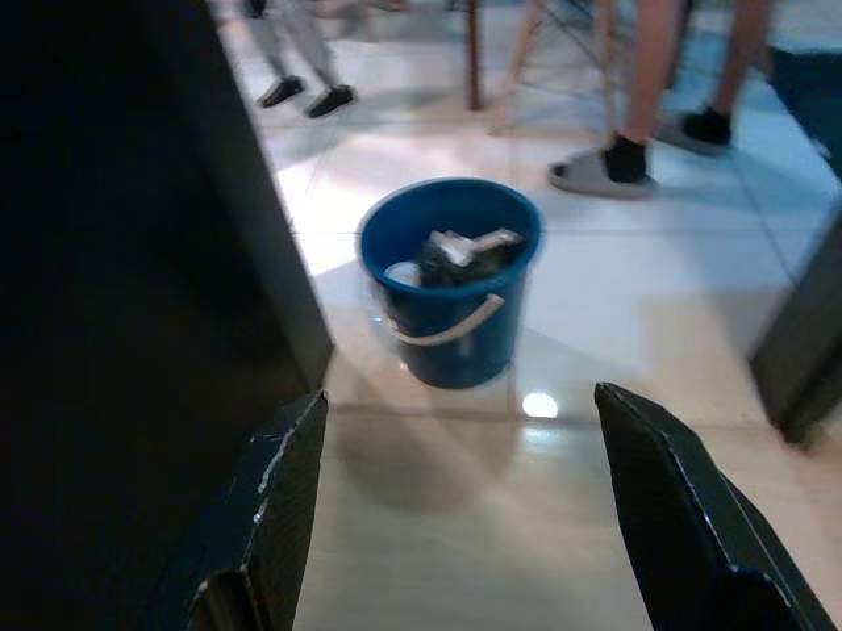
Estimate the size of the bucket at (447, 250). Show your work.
Actual size ≈ 35.9 cm
Endpoints: (417, 377), (464, 179)
Size in pixels = √((464 - 417)² + (377 - 179)²) = 204 px
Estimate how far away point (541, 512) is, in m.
0.82
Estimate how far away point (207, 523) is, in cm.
7.2
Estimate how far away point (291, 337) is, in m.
0.86
